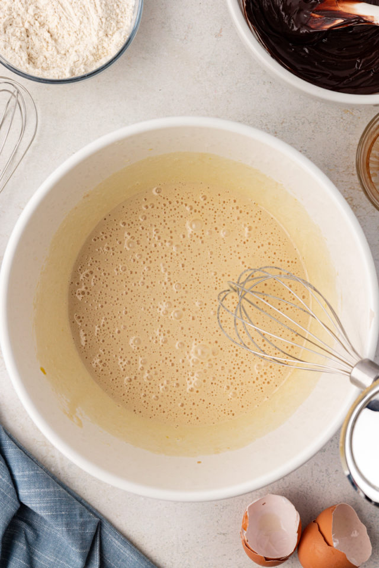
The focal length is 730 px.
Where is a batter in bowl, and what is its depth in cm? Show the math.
Location: (173, 303)
Opposite edges: (163, 420), (186, 182)
Apparent size = √((186 − 163)² + (420 − 182)²) = 239 px
Physical size ≈ 16.7 cm
Depth = focal length × physical size / apparent size = 730 × 16.7 / 239 = 51.0 cm
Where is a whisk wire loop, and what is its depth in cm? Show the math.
Location: (285, 322)
Opposite edges: (224, 290), (357, 361)
Apparent size = √((357 − 224)² + (361 − 290)²) = 151 px
Physical size ≈ 10.5 cm
Depth = focal length × physical size / apparent size = 730 × 10.5 / 151 = 50.8 cm
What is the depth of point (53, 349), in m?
0.490
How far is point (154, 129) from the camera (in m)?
0.441
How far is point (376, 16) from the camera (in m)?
0.443
